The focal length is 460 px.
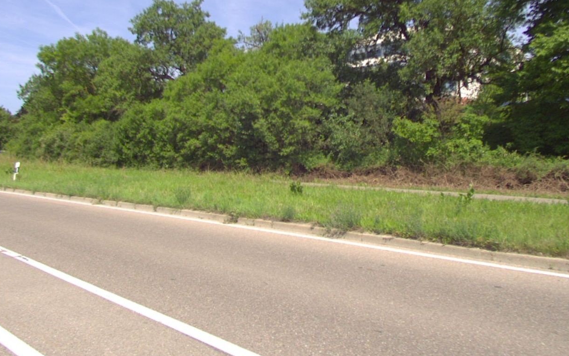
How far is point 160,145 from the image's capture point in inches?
923

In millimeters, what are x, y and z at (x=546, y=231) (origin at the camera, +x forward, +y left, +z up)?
(6191, -3476, -677)

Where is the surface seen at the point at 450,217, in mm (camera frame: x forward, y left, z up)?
(7492, -2667, -604)

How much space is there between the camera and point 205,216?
401 inches

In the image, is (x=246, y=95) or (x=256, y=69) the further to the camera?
(x=256, y=69)

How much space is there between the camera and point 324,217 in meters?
8.45

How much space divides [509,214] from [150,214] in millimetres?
7800

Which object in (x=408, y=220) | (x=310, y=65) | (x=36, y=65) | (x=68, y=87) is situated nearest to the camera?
(x=408, y=220)

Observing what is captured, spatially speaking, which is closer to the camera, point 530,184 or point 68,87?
point 530,184

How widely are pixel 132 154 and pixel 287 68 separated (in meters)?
12.6

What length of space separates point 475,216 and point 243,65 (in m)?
16.1

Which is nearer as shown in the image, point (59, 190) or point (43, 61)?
point (59, 190)

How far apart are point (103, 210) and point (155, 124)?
1229 centimetres

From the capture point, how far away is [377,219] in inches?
309

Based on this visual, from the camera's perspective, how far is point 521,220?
23.2ft

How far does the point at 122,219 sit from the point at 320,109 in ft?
38.4

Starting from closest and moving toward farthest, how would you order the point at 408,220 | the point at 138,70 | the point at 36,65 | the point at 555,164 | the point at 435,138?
the point at 408,220
the point at 555,164
the point at 435,138
the point at 138,70
the point at 36,65

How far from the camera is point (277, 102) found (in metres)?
17.2

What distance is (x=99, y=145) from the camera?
29.4m

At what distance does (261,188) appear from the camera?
41.0ft

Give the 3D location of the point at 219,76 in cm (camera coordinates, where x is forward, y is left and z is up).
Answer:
(2144, 307, 462)

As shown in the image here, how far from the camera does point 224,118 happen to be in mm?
20062

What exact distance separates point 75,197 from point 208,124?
6.96 meters
